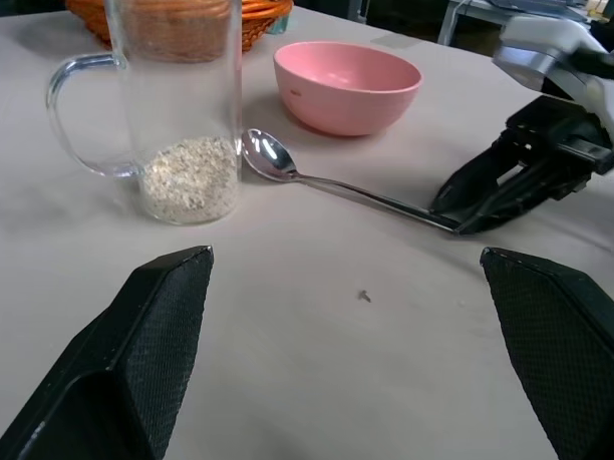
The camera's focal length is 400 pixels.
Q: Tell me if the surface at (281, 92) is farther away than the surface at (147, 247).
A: Yes
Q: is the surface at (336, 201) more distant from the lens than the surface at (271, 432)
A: Yes
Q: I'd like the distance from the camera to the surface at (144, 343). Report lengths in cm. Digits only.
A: 6.4
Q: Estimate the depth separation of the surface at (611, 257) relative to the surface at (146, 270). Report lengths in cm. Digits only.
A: 15.8
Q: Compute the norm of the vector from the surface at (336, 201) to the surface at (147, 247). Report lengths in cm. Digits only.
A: 11.7
